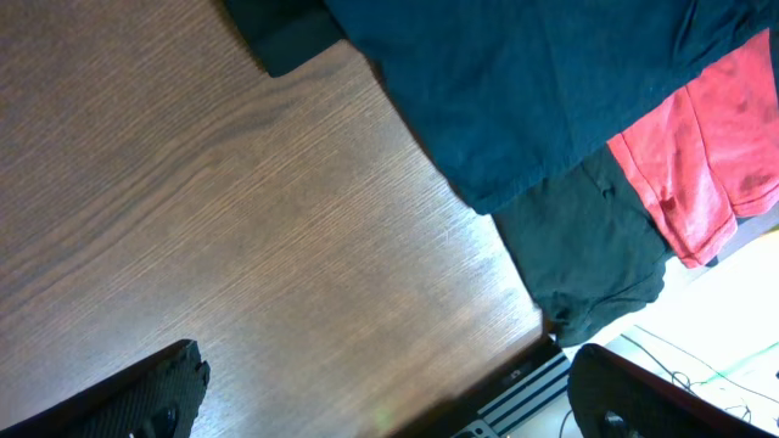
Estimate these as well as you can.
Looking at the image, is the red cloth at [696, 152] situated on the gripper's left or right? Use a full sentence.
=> From the hand's current position, the red cloth at [696, 152] is to the right.
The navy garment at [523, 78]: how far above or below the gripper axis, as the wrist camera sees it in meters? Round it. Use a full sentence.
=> The vertical component of the navy garment at [523, 78]'s offset from the gripper axis, in the wrist image, is 0.05 m up.
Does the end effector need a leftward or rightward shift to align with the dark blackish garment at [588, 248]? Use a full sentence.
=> Horizontally, the dark blackish garment at [588, 248] is offset from the gripper to the right.
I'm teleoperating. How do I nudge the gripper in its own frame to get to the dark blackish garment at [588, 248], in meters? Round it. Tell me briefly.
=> It's 0.17 m right, 0.09 m down and 0.23 m forward.
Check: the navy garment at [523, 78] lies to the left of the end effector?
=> No
